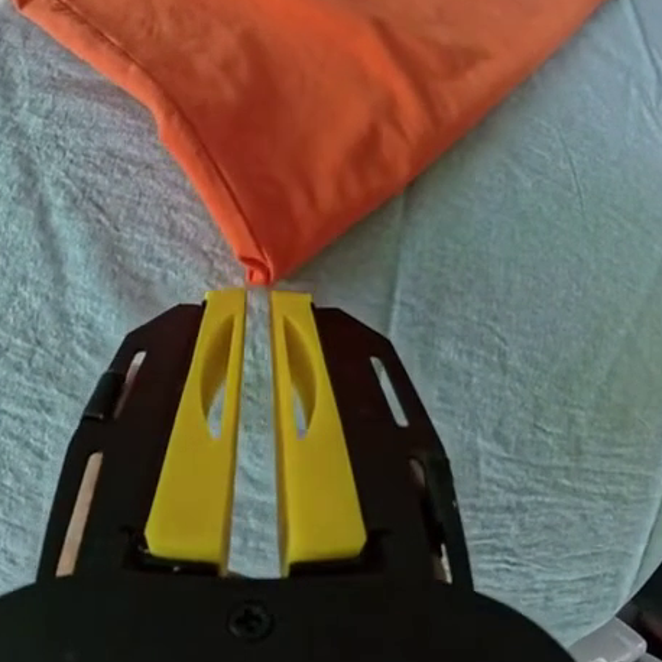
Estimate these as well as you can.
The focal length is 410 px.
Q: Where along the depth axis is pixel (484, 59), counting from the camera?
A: It's roughly 277 mm from the lens.
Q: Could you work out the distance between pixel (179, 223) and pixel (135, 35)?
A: Looks like 137 mm.
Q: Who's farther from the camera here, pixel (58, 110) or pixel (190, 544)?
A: Pixel (58, 110) is the farther one.
